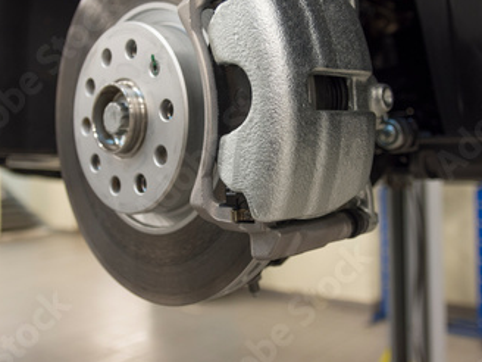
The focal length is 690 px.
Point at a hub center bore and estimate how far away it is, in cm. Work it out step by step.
Pixel: (121, 118)
Edge pixels: (121, 80), (121, 156)
Size in the image = 156 - 80 = 76 px
True size ≈ 6.3 cm
Distance = focal length × true size / size in the image = 690 × 6.3 / 76 = 57.2 cm
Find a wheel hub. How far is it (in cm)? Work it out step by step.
Pixel: (140, 118)
Edge pixels: (140, 6), (143, 230)
Size in the image = √((143 - 140)² + (230 - 6)²) = 224 px
True size ≈ 18.6 cm
Distance = focal length × true size / size in the image = 690 × 18.6 / 224 = 57.3 cm
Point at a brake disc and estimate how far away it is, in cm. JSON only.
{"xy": [146, 124], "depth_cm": 57.1}
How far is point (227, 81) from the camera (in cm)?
53.4
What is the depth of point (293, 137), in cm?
47.3
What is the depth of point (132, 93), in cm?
57.1
